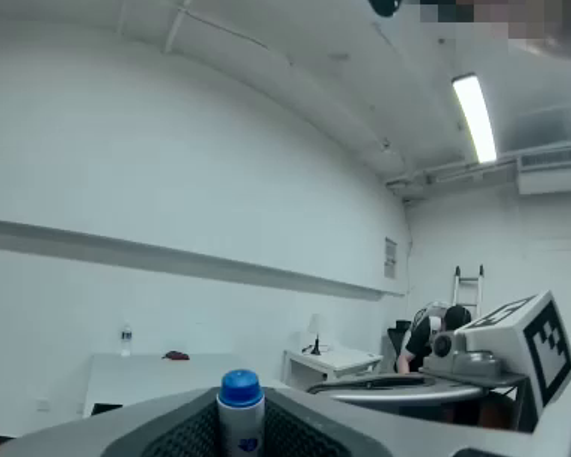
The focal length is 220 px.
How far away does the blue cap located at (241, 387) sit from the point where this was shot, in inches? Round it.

3

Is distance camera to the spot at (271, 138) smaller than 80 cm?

No

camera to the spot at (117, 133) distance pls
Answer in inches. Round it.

40

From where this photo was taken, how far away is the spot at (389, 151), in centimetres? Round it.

228

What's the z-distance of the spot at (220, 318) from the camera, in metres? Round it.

1.34

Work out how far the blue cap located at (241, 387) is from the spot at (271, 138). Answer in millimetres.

1863

